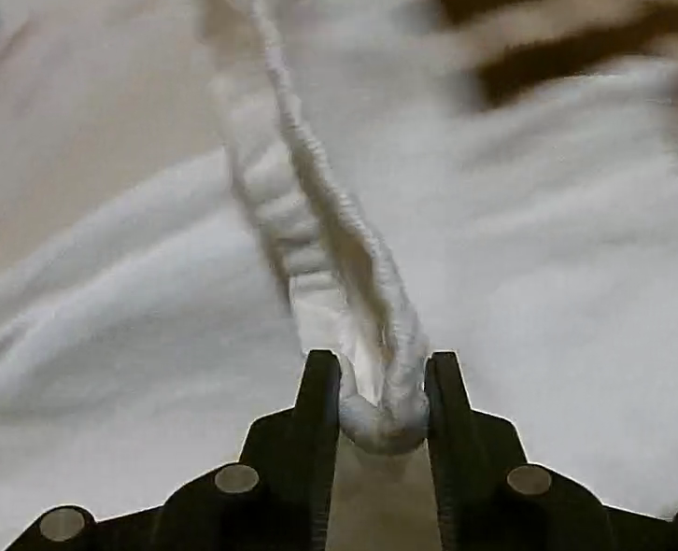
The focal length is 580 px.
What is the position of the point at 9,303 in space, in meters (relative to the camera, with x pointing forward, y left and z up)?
(0.202, 0.132, -0.015)

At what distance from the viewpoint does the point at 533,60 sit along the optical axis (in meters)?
0.204

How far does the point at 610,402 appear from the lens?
183mm

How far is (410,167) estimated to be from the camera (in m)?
0.202

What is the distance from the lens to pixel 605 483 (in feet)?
0.582

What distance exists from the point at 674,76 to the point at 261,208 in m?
0.177

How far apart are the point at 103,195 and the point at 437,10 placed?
15.2 centimetres

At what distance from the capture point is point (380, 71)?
0.209m

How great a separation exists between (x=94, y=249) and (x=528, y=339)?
160 mm

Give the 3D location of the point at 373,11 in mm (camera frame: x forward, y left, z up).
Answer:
(213, -13, 106)

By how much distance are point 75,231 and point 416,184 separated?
0.131 meters

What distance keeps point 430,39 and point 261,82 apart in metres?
0.068

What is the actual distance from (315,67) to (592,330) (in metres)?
0.141

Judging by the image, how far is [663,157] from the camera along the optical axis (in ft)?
0.645

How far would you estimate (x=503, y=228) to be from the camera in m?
0.196

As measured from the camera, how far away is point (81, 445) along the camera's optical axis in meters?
0.197

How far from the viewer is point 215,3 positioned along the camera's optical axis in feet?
0.708

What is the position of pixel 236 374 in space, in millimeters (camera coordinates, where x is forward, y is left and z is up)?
(197, 36, -35)
